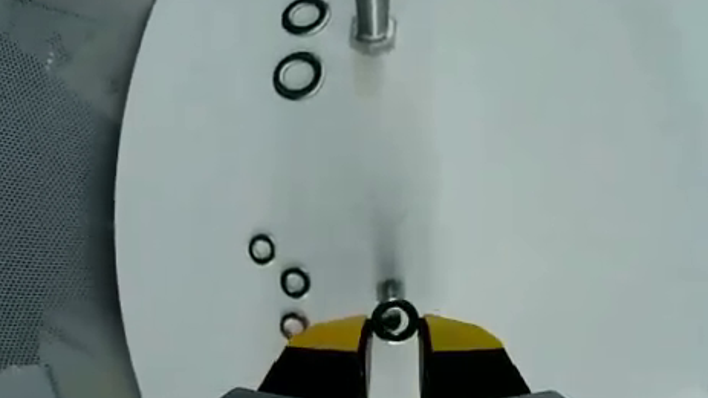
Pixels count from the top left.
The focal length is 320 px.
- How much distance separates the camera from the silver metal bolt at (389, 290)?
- 18.5 cm
